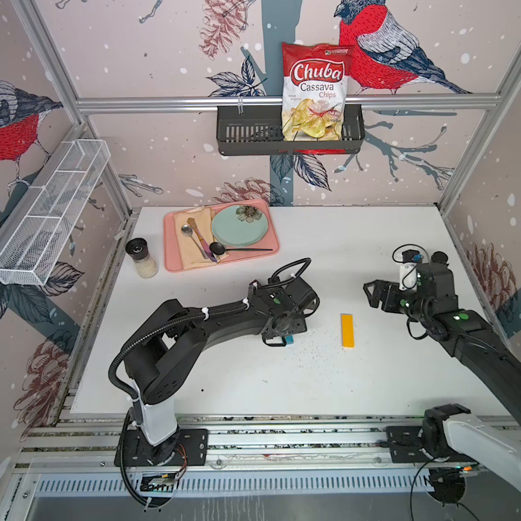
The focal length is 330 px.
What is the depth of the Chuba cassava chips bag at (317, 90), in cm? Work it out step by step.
Endpoints: (317, 41), (317, 139)
True size ≈ 24.0 cm
Size in the image = 139 - 41 = 98 px
Depth = focal length · true size / size in the image = 330 · 24.0 / 98 = 80.8 cm
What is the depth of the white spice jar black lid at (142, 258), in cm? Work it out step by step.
Endpoints: (131, 238), (153, 277)
True size ≈ 14.3 cm
Size in the image = √((153 - 131)² + (277 - 238)²) = 45 px
Depth = focal length · true size / size in the image = 330 · 14.3 / 45 = 104.9 cm
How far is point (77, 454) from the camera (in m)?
0.745
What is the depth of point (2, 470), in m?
0.701
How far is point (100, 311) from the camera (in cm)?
99.9
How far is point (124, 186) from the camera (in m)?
1.196
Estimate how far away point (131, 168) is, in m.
1.133
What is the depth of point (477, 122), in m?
1.002
